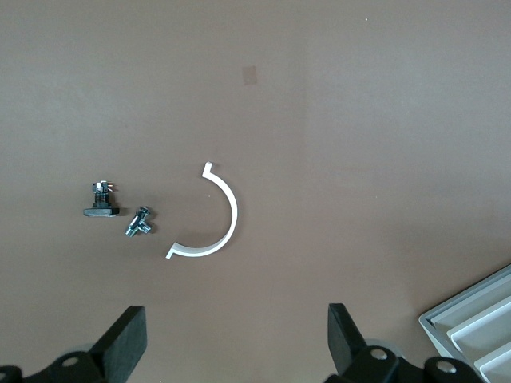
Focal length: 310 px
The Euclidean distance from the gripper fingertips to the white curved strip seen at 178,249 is 43.7 centimeters.
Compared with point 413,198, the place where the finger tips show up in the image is lower.
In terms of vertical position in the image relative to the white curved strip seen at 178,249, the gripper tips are further down.
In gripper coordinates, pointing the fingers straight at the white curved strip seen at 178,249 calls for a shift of 13.9 centimeters to the left and 7.6 centimeters down.
